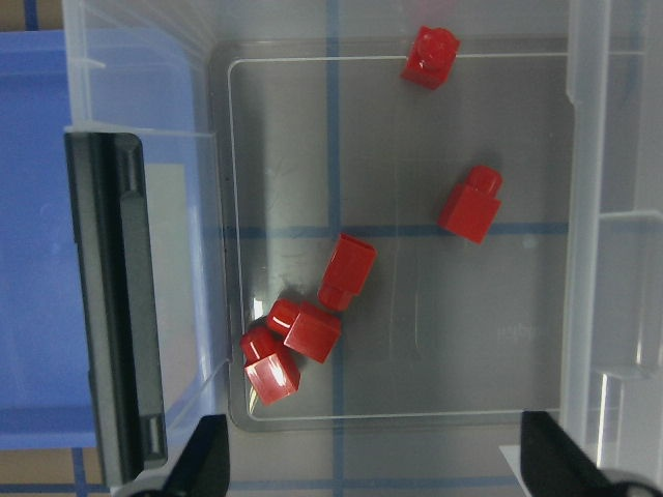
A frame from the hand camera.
* **the surface at (156, 477)/the blocks at (313, 332) farther from lens:** the blocks at (313, 332)
* **the surface at (286, 182) depth value:** 404 millimetres
* **3D dist the surface at (511, 157) to the blocks at (313, 332):** 219 millimetres
* **straight-line distance the surface at (549, 116) to the surface at (156, 477):** 388 millimetres
* **the surface at (247, 203) distance from viewpoint:** 407 millimetres
